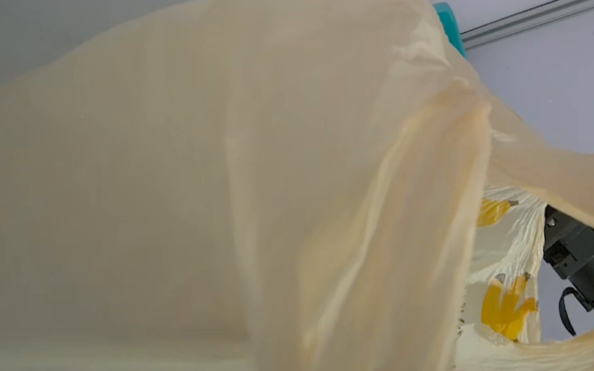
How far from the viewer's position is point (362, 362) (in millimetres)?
85

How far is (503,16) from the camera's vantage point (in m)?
0.740

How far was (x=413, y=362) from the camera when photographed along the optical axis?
8.3 cm

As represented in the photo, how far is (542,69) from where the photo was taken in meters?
0.719

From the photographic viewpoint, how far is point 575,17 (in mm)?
669
